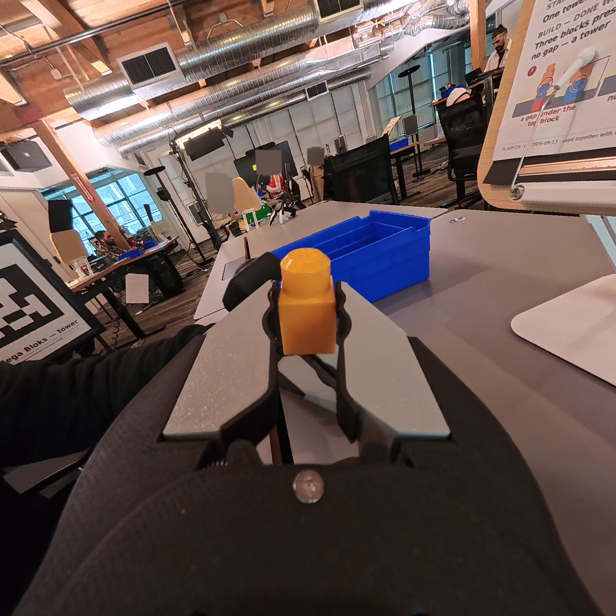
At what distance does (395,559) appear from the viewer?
4.1cm

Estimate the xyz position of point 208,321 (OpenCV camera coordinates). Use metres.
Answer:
(-0.239, 0.032, 0.619)

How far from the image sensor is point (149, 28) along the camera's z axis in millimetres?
3559

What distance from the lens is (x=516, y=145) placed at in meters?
0.233

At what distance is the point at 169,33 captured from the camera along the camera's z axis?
369.2cm

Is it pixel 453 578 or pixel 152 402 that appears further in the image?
pixel 152 402

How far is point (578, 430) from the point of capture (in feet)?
0.628

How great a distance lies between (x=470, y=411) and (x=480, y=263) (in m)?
0.449

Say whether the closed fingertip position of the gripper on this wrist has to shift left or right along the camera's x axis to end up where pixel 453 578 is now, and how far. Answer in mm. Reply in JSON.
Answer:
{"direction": "right", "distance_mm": 22}

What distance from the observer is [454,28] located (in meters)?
4.769

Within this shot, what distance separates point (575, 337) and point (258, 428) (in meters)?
0.329

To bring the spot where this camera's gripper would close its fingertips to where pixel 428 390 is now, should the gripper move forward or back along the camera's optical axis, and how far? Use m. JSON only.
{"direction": "back", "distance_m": 0.079}

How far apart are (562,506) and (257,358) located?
0.219m

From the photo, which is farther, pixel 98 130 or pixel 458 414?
pixel 98 130

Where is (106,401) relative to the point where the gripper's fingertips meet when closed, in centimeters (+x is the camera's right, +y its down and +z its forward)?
(-28.0, 14.5, 20.6)

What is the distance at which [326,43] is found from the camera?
4.851m

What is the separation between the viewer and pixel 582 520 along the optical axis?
153 millimetres

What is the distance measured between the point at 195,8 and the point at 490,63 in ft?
14.110

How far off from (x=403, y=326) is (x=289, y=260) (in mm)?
274

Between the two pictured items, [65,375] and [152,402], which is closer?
[152,402]

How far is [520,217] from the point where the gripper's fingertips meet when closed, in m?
0.597

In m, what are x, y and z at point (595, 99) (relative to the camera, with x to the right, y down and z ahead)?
(0.200, -0.145, 0.180)

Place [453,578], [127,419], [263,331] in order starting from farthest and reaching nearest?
[263,331] → [127,419] → [453,578]

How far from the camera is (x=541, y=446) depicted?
0.191 m

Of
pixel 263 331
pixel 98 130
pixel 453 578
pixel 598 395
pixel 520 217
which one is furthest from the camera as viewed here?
pixel 98 130

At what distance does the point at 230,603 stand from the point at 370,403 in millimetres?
46

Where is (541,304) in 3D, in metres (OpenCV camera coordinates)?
(0.278, -0.004, 0.309)
